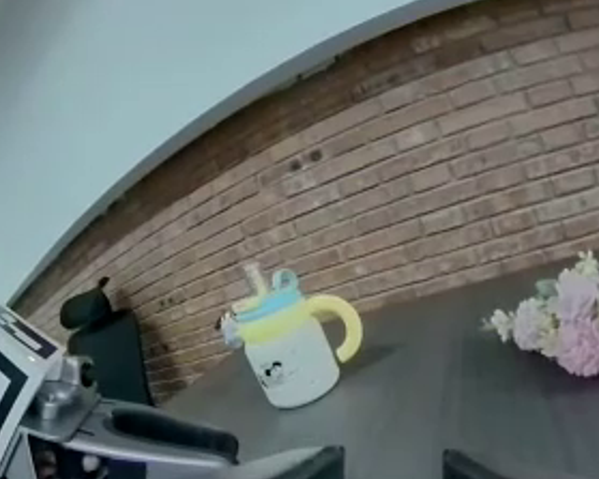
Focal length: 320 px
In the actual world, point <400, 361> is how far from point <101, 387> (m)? 1.403 metres
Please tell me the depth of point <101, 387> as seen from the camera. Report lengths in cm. 128.3 centimetres
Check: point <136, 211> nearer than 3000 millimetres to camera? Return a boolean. True
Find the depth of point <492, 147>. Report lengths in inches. 28.4 inches
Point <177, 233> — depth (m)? 1.234 metres
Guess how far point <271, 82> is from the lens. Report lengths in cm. 89.3 centimetres
